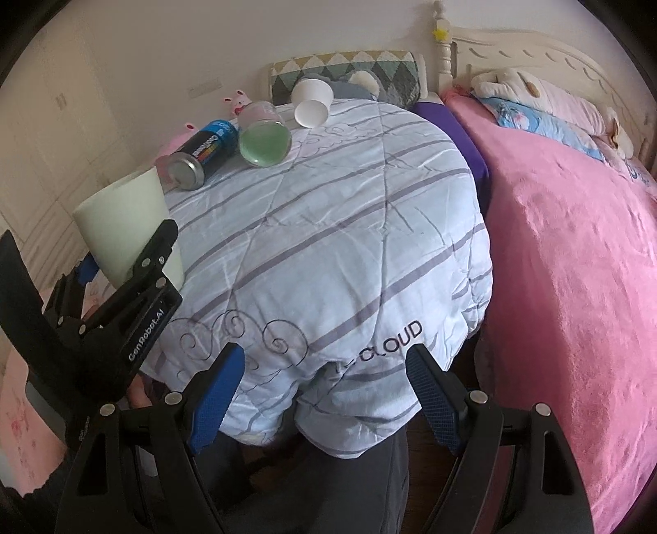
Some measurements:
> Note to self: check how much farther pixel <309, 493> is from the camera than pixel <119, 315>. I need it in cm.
11.8 cm
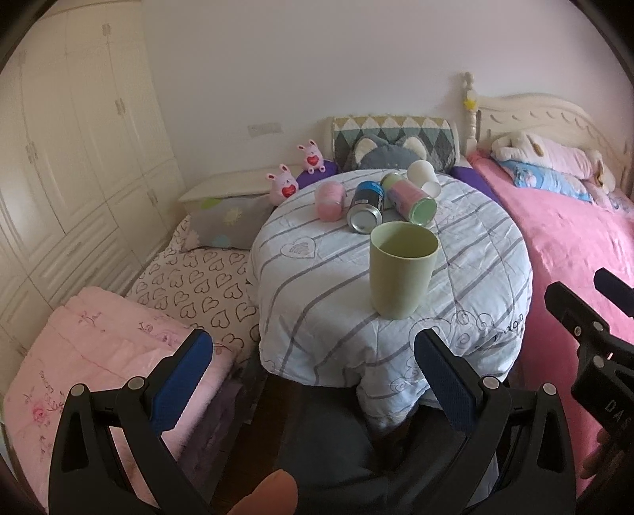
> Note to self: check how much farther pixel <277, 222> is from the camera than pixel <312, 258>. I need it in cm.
11.1 cm
